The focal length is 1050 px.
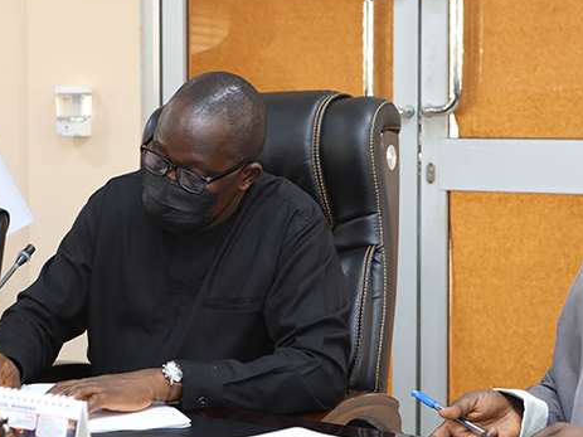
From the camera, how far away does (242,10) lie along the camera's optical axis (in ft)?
12.0

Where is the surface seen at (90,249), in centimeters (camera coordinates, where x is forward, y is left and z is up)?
(202, 39, -6)

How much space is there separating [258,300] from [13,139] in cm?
229

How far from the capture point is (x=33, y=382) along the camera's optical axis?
6.07 feet

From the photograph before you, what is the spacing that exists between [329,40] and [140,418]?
229 centimetres

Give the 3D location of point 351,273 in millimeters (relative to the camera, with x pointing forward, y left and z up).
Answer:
(2084, -117, -108)

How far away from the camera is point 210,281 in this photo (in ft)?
6.33

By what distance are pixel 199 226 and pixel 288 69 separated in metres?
1.81

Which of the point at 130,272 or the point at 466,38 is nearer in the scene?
the point at 130,272

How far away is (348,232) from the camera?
211 centimetres

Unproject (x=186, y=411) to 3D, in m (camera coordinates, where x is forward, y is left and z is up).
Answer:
(1.60, 0.16, -0.29)

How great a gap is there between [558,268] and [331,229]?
1520 mm

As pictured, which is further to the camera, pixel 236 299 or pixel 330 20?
pixel 330 20

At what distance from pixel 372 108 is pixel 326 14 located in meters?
1.54

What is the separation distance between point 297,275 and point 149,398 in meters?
0.43

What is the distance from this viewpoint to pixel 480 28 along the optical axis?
3.42 metres

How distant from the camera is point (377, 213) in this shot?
2.09 metres

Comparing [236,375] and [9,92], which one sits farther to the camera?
[9,92]

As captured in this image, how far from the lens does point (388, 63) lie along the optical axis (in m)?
3.48

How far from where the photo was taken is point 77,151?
377 cm

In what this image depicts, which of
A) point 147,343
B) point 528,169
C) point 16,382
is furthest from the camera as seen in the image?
point 528,169

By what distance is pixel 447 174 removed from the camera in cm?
347

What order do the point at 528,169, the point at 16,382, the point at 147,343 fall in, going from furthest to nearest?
the point at 528,169, the point at 147,343, the point at 16,382
